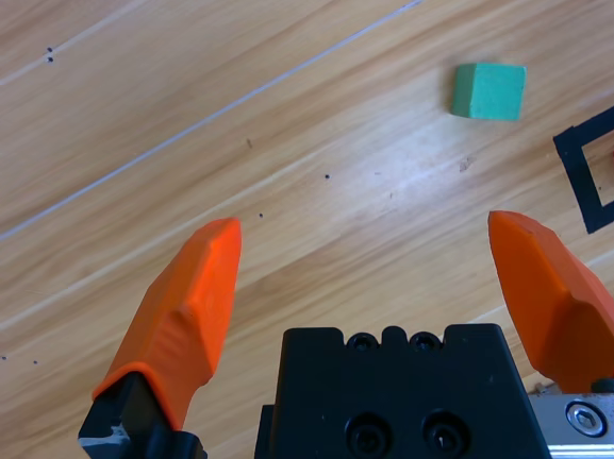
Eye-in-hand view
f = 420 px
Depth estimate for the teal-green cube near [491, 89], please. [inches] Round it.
Roughly 12 inches
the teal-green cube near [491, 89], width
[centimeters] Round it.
Roughly 5 centimeters
